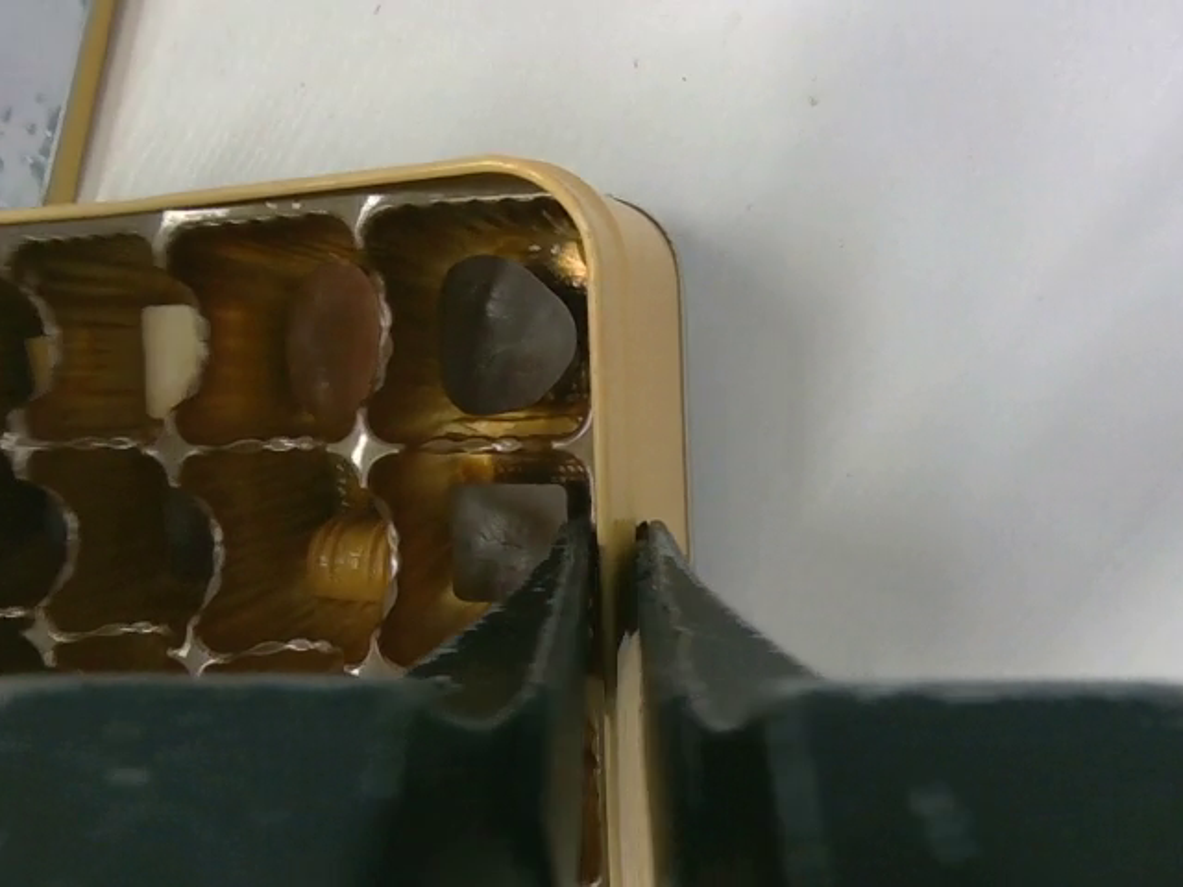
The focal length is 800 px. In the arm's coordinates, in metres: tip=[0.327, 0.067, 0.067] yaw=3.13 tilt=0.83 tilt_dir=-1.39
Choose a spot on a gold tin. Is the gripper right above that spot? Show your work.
Gold tin: at (148, 525)
Spot straight below the gripper: (612, 536)
Error right in the picture: about -0.120 m
Error up in the picture: about -0.005 m
Picture right, in the arm's axes = (cos(yaw), sin(yaw)) = (cos(3.13), sin(3.13)) = (-1.000, 0.012)
Picture up, in the arm's axes = (-sin(yaw), cos(yaw)) = (-0.012, -1.000)
Move = error right * picture right + error up * picture up = -0.120 * (-1.000, 0.012) + (-0.005) * (-0.012, -1.000) = (0.120, 0.004) m
Goal = tip + move = (0.327, 0.067) + (0.120, 0.004) = (0.447, 0.071) m
Distance to move = sqrt(0.120^2 + 0.004^2) = 0.120 m
Lined up (within 0.02 m)? 0.120 >= 0.02, so no
